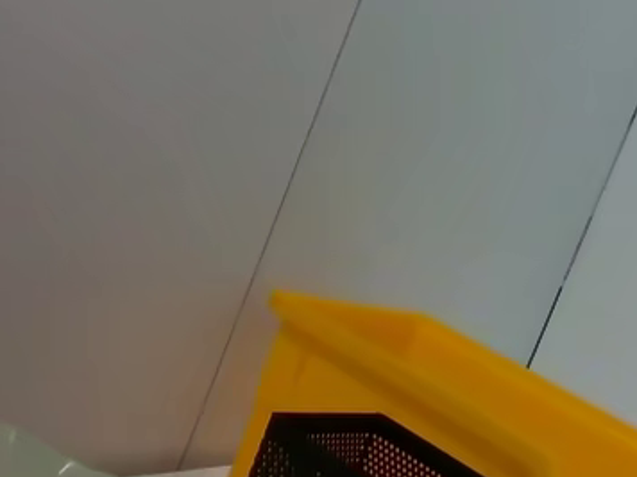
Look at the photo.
Q1. What is the depth value of the spot at pixel (271, 376) (cm)? Round it. Use a full sentence.
A1. In camera coordinates, the spot at pixel (271, 376) has a depth of 57 centimetres.

Q2. Give me the range from the camera to the spot at pixel (68, 161). (Unit: cm) Round it. Use a full sentence.
A2. The distance from the camera to the spot at pixel (68, 161) is 48 centimetres.

Q3. What depth would a depth sensor at the camera report for the spot at pixel (598, 420) (cm)? Round it. Use a full sentence.
A3. The spot at pixel (598, 420) lies at roughly 58 centimetres from the camera.

Q4. is the spot at pixel (424, 383) further away than 100 centimetres from cam
A4. no

Q5. Estimate the distance between the camera and the spot at pixel (92, 31). (Unit: cm) Round it. Use a full sentence.
A5. From where the picture was taken, the spot at pixel (92, 31) is about 47 centimetres away.

